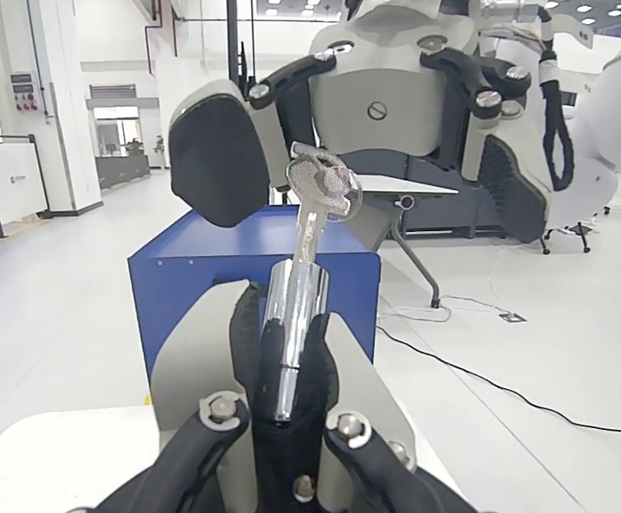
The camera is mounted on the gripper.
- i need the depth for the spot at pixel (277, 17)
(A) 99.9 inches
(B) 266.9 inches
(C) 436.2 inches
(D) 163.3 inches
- B
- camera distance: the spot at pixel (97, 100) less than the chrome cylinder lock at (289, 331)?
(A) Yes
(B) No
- B
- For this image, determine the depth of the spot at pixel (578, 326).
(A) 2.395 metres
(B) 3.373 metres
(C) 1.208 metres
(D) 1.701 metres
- A
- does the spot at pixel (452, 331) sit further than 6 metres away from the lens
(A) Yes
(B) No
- B
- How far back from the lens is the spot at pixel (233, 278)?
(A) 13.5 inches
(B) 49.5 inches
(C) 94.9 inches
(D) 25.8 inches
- D
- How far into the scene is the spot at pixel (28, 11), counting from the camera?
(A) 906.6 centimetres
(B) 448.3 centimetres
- B
